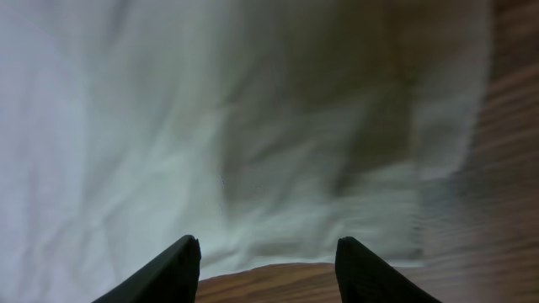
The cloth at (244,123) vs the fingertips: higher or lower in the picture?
Higher.
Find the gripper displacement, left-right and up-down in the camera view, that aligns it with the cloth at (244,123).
1.0 cm to the left / 3.3 cm up.
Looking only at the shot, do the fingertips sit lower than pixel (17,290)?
No.
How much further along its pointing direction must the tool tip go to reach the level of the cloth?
About 4.0 cm.
